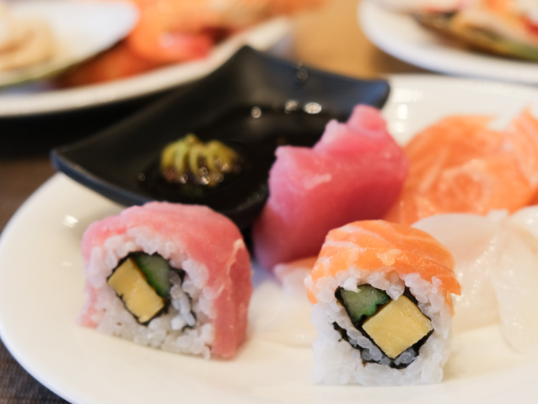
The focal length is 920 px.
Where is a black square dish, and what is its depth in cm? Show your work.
Pixel: (226, 117)
Endpoints: (70, 176), (386, 82)
Size in the image = √((386 − 70)² + (176 − 82)²) = 330 px
Real size ≈ 10.6 cm
Depth = focal length × real size ÷ size in the image = 920 × 10.6 ÷ 330 = 29.6 cm
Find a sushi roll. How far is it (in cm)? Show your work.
Pixel: (167, 279)
Endpoints: (82, 249), (248, 305)
Size in the image = √((248 − 82)² + (305 − 249)²) = 175 px
Real size ≈ 4.4 cm
Depth = focal length × real size ÷ size in the image = 920 × 4.4 ÷ 175 = 23.1 cm
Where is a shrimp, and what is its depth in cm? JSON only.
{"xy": [211, 12], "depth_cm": 38.9}
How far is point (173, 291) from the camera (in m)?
0.236
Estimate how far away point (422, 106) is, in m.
0.326
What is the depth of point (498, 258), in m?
0.251
